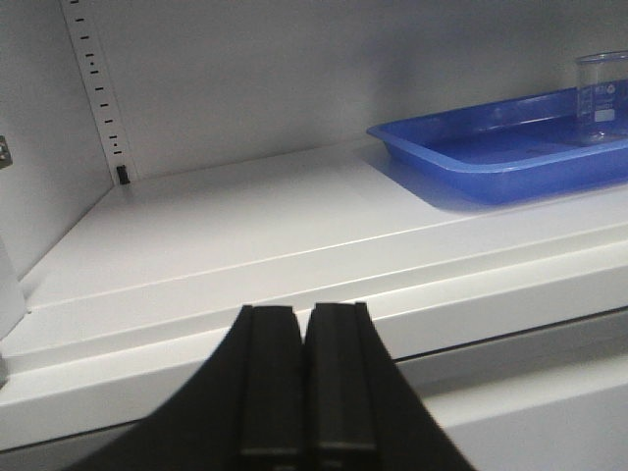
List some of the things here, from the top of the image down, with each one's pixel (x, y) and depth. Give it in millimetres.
- clear glass beaker: [602, 78], 420 mm
- blue plastic tray: [524, 147], 462 mm

